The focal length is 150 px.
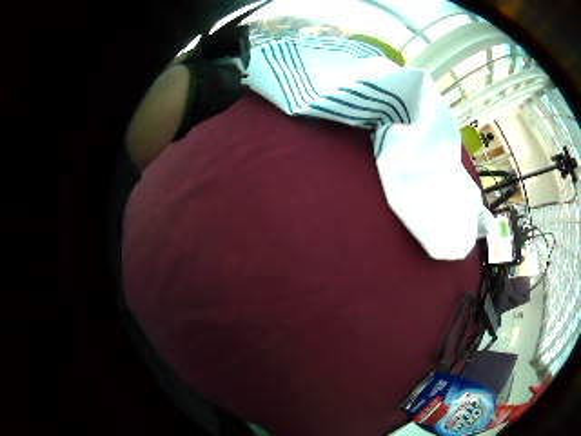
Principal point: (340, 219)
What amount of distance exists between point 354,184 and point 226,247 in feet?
0.358

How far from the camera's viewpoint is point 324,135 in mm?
124

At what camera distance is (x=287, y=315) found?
3.17 inches

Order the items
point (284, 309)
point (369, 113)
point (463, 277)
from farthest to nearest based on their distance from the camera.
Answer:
1. point (463, 277)
2. point (369, 113)
3. point (284, 309)

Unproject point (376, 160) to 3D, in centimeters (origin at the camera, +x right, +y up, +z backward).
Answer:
(3.6, 5.9, -13.9)

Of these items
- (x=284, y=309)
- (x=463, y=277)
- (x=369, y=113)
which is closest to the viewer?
(x=284, y=309)

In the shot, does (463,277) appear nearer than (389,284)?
No

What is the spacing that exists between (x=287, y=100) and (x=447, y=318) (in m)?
0.315

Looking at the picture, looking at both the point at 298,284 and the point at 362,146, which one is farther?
the point at 362,146

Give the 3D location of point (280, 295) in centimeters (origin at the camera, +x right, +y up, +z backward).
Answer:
(-3.8, -4.8, -8.2)

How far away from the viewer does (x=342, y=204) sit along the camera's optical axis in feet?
0.380

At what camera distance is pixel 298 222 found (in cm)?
9.9

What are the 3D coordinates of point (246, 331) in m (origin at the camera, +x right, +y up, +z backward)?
(-0.061, -0.072, -0.065)

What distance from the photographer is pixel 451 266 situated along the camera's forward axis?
0.527 ft

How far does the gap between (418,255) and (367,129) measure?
15.2cm

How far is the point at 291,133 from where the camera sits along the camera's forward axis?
10.9 centimetres

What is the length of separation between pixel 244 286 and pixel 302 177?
0.086 metres

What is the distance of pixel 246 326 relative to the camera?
6.6 centimetres

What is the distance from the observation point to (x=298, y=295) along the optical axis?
0.087m

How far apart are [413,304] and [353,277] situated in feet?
0.262

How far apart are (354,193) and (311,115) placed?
0.272ft

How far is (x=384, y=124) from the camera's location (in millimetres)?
124
